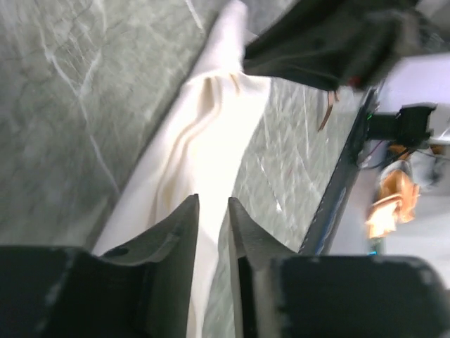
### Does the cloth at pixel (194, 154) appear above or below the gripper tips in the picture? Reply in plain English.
The cloth at pixel (194, 154) appears above the gripper tips in the picture.

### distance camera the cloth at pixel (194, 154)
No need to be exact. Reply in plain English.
That's 20 cm.

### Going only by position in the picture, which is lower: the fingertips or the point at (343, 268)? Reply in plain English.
The point at (343, 268) is lower in the picture.

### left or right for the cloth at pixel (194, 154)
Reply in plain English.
Looks like left.

